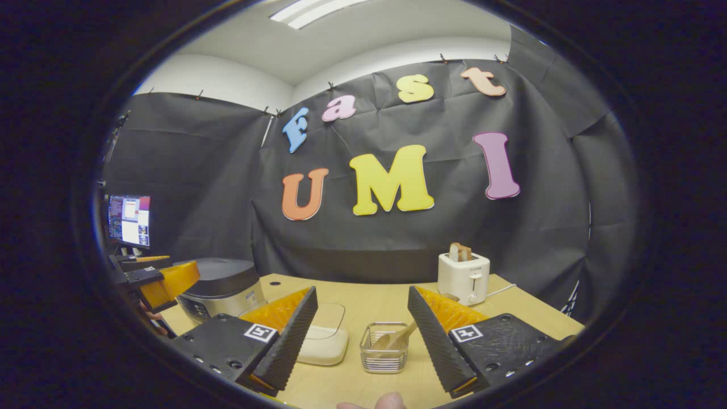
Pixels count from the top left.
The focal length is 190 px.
How far off is the surface at x=432, y=174 from whoever took this picture (inches)? No need to be exact. -> 26
What distance is the surface at x=255, y=255 from the camera at (inches)? No need to be exact. -> 43
Please tell me the depth of the surface at x=445, y=180 as seen from the camera. [inches] No need to be exact. -> 25
How far from the camera would you say the surface at x=439, y=149 is (inches)? No need to be exact. -> 25
Depth-wise, which is further back, the surface at x=248, y=134 or the surface at x=412, y=124? -> surface at x=248, y=134
For this image, determine the depth of the surface at x=305, y=100. [inches] No need to be exact. -> 45
